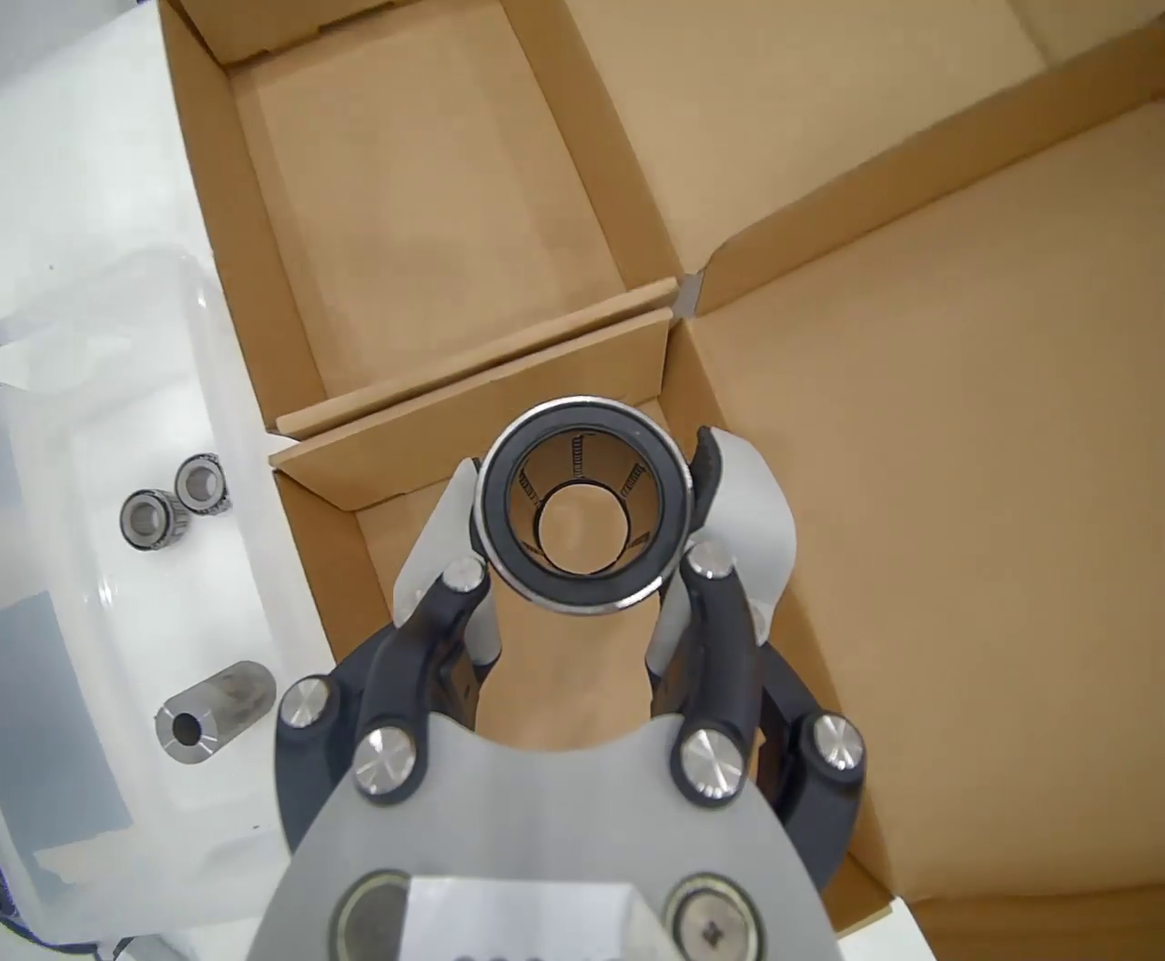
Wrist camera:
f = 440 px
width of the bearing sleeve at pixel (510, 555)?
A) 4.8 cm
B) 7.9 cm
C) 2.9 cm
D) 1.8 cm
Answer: A
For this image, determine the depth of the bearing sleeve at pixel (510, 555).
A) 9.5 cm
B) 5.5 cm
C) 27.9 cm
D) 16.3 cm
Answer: A
